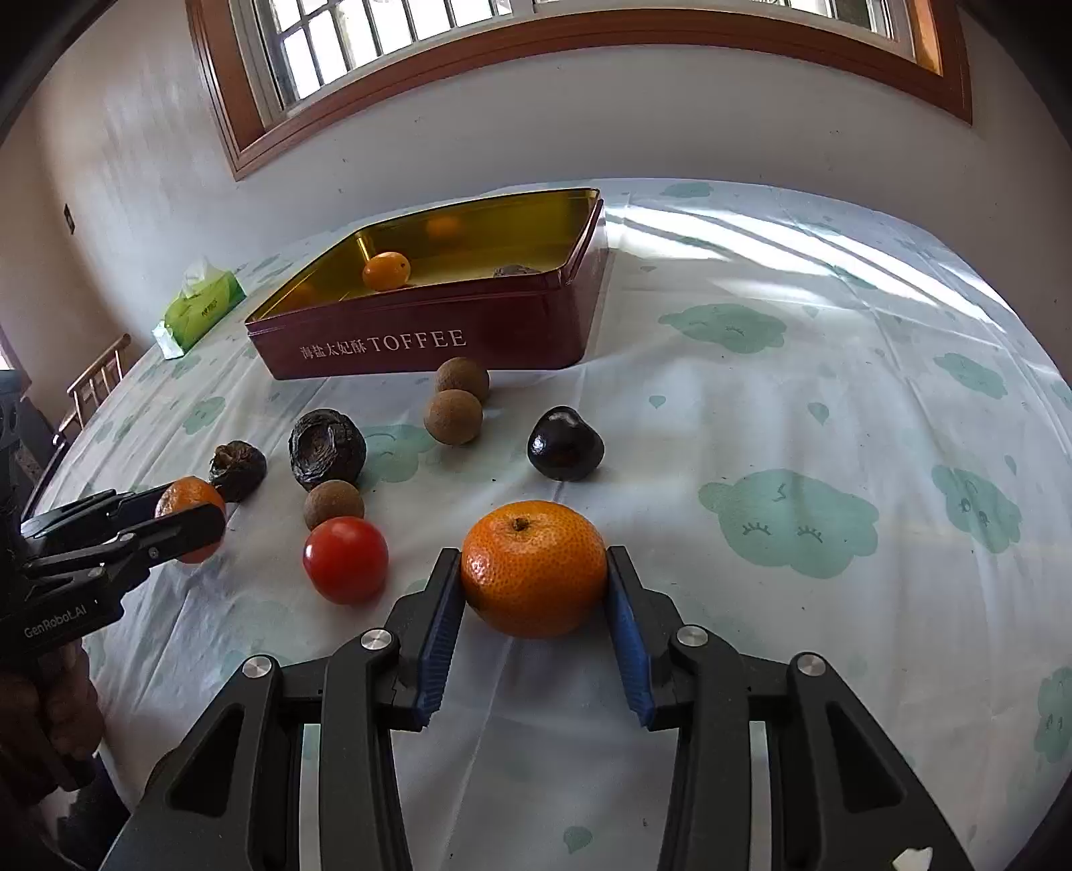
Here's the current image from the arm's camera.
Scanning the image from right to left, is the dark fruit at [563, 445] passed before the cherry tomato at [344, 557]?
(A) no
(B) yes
(B)
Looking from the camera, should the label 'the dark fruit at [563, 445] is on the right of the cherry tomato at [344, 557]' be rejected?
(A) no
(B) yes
(A)
